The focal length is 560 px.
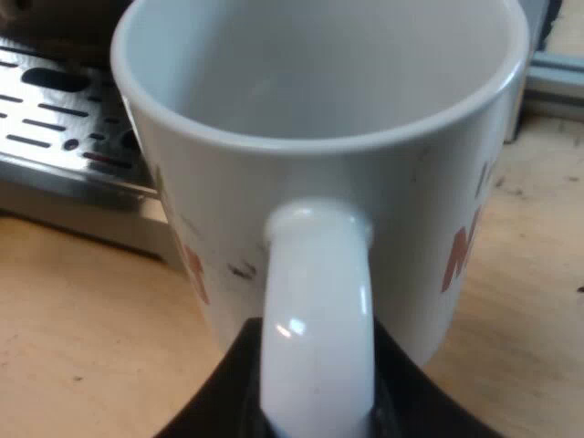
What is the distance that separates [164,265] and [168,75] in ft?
0.75

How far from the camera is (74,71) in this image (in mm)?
391

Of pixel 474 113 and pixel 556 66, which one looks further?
pixel 556 66

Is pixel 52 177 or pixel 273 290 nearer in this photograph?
pixel 273 290

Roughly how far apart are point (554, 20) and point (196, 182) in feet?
1.46

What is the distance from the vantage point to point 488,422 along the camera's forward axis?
26.3cm

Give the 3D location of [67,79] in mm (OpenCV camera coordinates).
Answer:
(-159, -102, 386)

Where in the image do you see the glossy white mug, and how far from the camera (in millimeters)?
[347, 182], 92 millimeters

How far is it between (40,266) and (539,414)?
30.0cm

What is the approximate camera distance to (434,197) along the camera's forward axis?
0.10 metres

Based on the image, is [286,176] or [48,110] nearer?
[286,176]

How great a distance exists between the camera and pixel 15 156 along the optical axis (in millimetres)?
343

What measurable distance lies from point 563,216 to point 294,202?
0.28m

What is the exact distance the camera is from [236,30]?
0.15 meters

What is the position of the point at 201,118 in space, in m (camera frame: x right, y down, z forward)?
(-0.026, -0.030, 0.149)

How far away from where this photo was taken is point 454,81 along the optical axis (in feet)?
0.44

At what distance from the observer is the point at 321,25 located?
149mm

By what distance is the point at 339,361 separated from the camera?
7.2 cm
